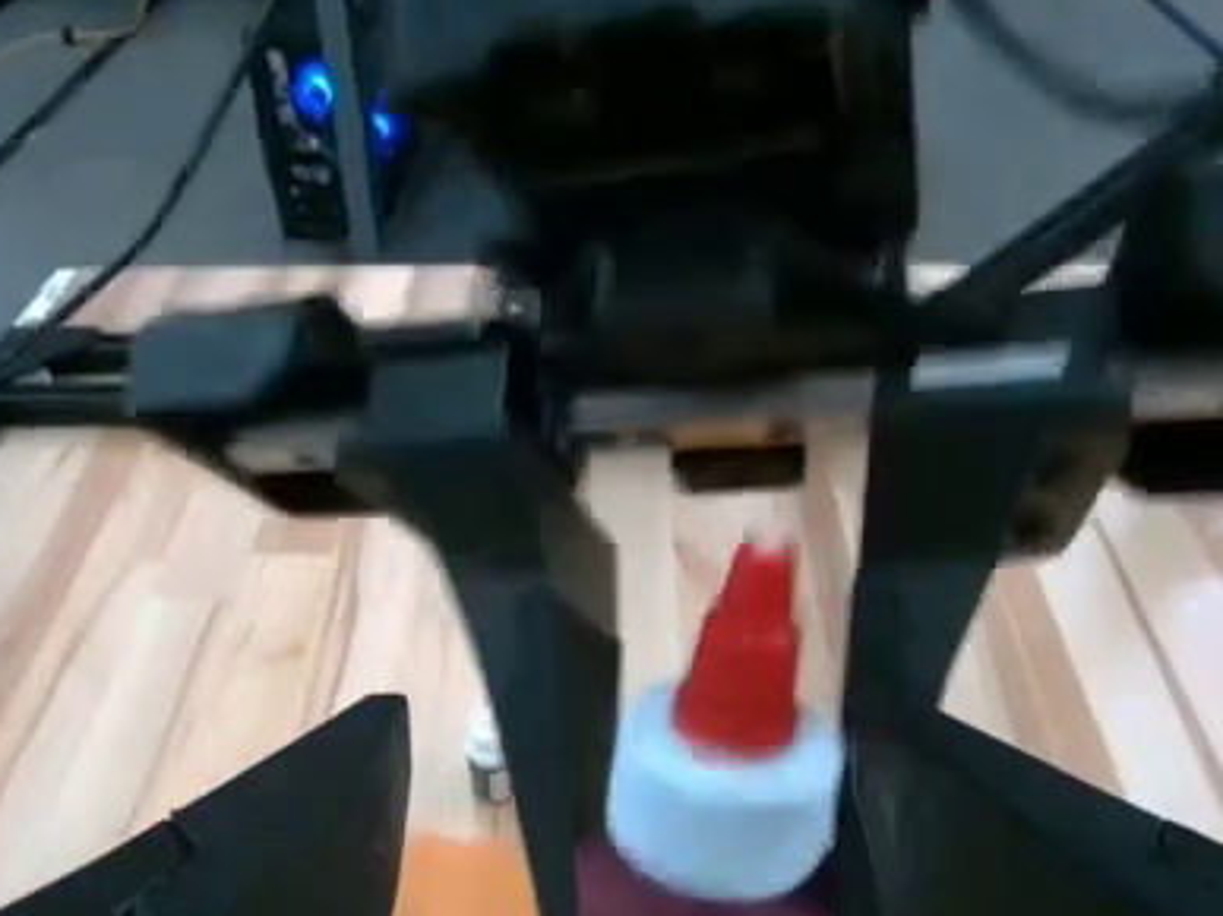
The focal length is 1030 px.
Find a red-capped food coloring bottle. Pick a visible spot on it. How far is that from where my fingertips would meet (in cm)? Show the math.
Where the fingertips would meet: pixel (642, 744), depth ≈ 11.0 cm
Red-capped food coloring bottle: pixel (706, 908), depth ≈ 11.7 cm
Forward = object depth - fingertip depth = 11.7 - 11.0 = 0.7 cm
Right of the fingertips ≈ 0.8 cm
Down from the fingertips ≈ 2.0 cm
Straight-line distance = sqrt(forward^2 + right^2 + down^2) = sqrt(0.7^2 + 0.8^2 + 2.0^2) = 2.3 cm
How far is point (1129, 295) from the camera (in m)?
0.13
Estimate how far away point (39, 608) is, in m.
0.51
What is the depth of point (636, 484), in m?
0.56
